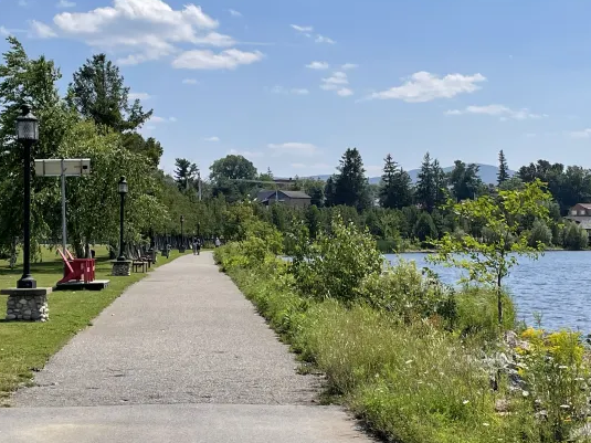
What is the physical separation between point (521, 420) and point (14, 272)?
3137 cm

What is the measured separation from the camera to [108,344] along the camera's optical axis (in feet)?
42.3

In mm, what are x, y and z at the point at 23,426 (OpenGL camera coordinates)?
(-2373, -1795, -7362)

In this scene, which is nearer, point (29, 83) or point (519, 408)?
point (519, 408)

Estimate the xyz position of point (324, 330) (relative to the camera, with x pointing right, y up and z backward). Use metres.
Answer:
(0.39, -1.49, -11.35)

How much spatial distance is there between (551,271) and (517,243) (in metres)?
42.6

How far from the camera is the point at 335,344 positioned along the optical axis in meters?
10.0

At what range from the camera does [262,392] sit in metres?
9.02

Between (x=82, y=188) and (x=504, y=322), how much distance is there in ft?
75.2

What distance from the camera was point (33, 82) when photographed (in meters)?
35.3

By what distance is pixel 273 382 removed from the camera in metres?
9.58

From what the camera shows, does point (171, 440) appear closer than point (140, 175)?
Yes

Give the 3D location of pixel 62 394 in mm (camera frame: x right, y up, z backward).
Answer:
(-2451, -1825, -8850)

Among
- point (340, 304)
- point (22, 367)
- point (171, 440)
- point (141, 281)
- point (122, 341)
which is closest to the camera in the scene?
point (171, 440)

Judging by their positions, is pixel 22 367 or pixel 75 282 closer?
pixel 22 367

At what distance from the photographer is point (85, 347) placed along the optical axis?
12.5m

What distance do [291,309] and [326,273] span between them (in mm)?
2816

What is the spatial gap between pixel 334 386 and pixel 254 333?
5306mm

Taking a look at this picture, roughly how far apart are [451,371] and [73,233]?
30623 millimetres

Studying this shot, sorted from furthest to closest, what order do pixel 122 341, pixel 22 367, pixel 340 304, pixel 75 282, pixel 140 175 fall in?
pixel 140 175
pixel 75 282
pixel 340 304
pixel 122 341
pixel 22 367

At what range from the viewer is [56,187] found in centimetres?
3469

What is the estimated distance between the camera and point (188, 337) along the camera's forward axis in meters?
13.8

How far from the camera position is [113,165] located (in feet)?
129
